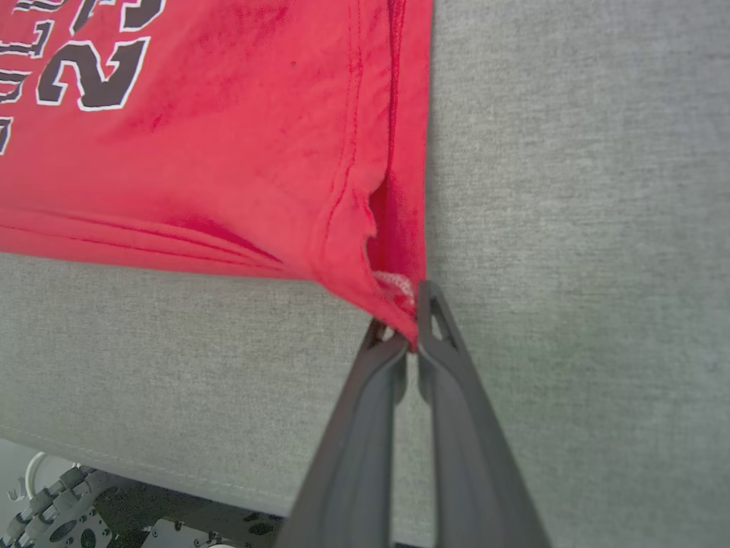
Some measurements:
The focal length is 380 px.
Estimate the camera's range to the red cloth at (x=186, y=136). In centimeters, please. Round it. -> 18
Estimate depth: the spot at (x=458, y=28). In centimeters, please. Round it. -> 14
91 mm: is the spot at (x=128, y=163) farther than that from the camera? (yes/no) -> yes
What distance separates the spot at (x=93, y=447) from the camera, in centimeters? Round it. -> 20
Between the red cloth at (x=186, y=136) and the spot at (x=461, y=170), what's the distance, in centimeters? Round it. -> 13
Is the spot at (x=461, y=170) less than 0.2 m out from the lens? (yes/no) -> yes
